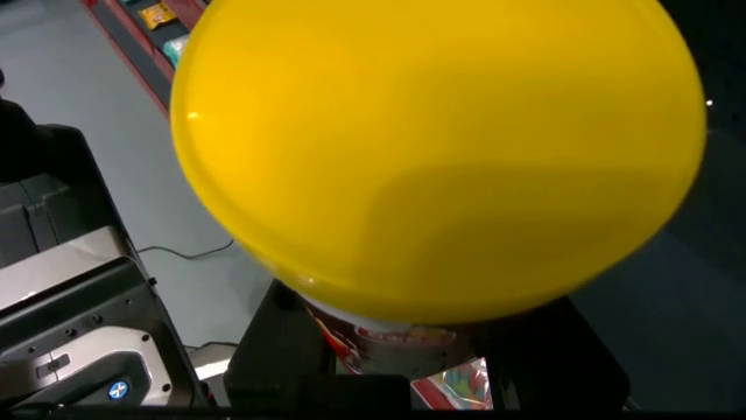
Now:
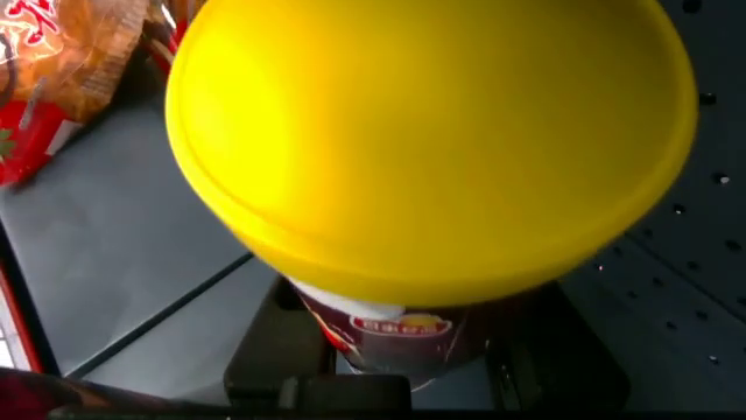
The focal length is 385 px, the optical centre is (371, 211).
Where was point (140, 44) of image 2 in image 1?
out of view
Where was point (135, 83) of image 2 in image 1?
out of view
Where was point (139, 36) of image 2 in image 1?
out of view
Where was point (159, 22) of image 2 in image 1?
out of view
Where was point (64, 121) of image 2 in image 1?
out of view
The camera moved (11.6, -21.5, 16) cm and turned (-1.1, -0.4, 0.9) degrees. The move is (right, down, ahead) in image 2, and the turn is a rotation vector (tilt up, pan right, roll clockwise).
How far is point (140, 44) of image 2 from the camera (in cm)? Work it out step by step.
In image 1: out of view, so can't triangulate
Depth: about 28.9 cm
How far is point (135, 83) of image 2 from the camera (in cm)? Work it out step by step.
In image 1: out of view, so can't triangulate
Depth: about 33.7 cm
